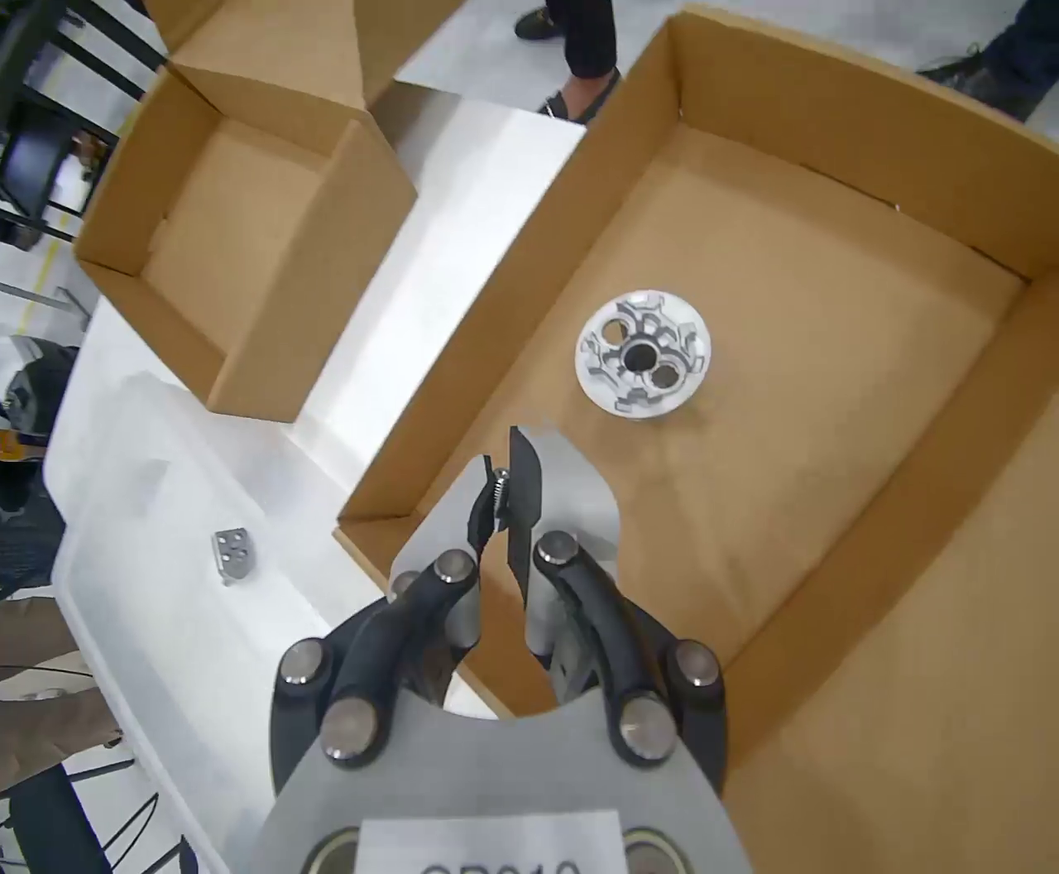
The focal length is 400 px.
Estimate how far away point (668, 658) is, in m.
0.069
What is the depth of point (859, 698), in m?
0.134
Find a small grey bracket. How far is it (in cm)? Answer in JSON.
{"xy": [233, 550], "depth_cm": 31.6}
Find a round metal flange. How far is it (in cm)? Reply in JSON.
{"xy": [641, 356], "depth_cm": 17.9}
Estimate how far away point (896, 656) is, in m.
0.132
